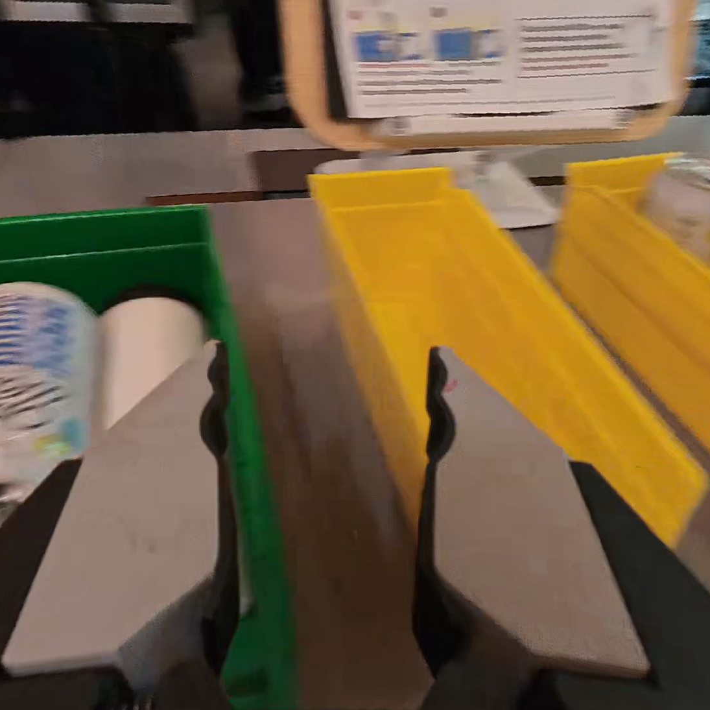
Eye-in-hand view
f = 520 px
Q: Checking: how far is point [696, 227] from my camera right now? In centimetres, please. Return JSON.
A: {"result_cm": 36.9}
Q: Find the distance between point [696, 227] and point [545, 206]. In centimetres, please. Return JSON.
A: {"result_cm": 22.5}
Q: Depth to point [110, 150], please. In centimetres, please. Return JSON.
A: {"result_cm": 61.3}
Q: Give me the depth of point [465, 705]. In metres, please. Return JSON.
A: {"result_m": 0.055}
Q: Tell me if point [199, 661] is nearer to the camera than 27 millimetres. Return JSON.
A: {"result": false}
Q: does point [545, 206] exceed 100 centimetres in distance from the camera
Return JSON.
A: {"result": false}
